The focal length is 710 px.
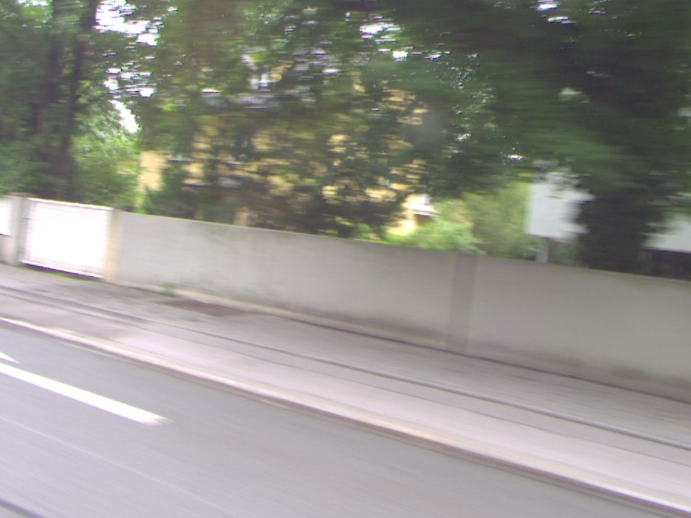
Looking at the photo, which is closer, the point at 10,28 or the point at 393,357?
the point at 393,357

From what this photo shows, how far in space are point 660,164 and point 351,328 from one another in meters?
5.19

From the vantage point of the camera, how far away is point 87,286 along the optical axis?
14.0 metres

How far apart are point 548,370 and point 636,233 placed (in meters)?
2.60

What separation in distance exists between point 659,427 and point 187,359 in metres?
5.30

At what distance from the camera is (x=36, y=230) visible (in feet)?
54.0

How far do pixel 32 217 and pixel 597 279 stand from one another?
12.8 metres

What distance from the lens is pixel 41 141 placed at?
16325 mm

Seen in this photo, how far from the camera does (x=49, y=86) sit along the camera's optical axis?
1710 centimetres

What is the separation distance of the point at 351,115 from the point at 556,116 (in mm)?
8518

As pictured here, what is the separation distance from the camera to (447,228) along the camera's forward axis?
2406 centimetres

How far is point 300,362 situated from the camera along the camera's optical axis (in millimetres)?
8806

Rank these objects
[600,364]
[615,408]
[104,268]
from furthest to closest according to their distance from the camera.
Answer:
[104,268] > [600,364] > [615,408]

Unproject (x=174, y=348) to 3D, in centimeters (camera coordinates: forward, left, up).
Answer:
(894, 213, -107)

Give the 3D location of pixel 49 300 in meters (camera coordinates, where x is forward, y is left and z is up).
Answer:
(11.76, 4.81, -0.65)

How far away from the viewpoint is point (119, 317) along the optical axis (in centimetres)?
1075

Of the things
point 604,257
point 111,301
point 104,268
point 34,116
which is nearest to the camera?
point 604,257

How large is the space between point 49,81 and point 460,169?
11.2 metres

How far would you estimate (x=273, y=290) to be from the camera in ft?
40.5

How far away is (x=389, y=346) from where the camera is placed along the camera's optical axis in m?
10.3

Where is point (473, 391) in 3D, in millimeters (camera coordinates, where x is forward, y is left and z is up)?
(7969, -1460, -1446)

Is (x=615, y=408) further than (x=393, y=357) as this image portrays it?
No

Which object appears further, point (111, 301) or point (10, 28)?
point (10, 28)
